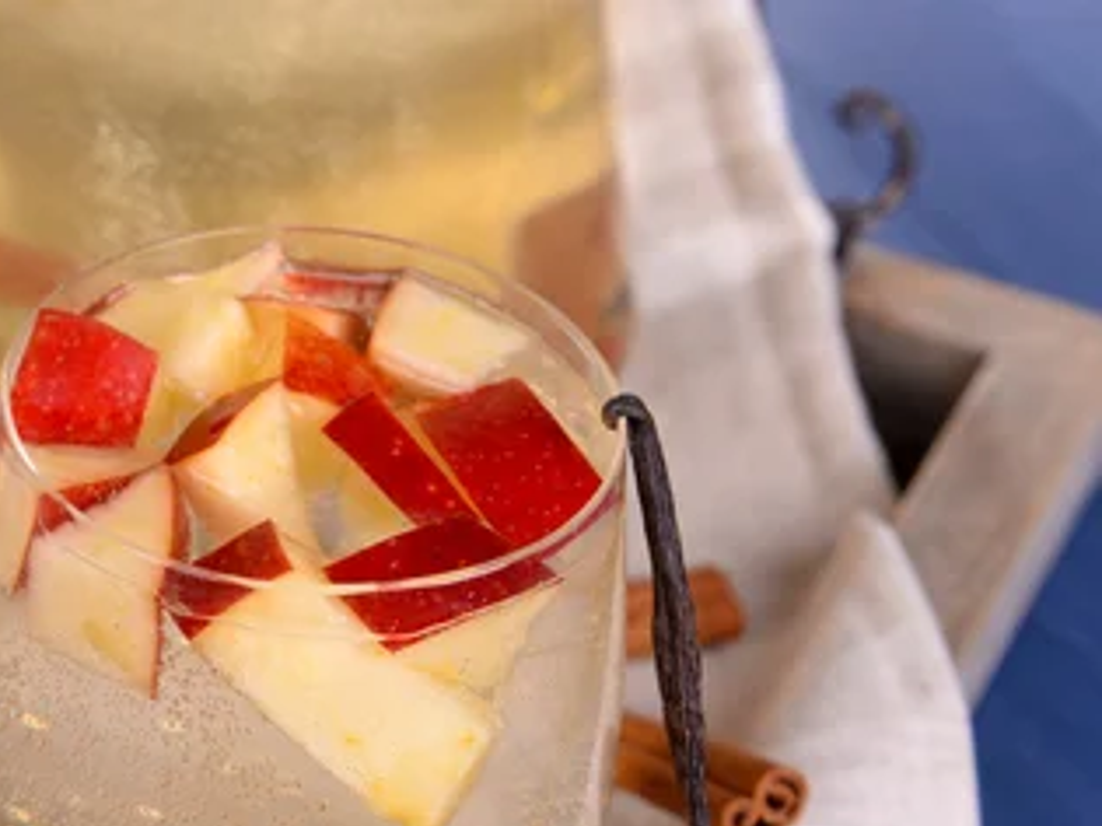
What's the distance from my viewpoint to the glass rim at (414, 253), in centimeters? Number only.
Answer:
52.4
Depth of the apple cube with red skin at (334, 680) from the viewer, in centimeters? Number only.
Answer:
47.3
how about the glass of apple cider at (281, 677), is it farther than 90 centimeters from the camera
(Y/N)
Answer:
N
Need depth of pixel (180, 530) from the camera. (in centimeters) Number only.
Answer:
48.2
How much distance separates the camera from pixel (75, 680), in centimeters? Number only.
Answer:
48.9
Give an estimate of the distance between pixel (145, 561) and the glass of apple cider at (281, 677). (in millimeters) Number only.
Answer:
20
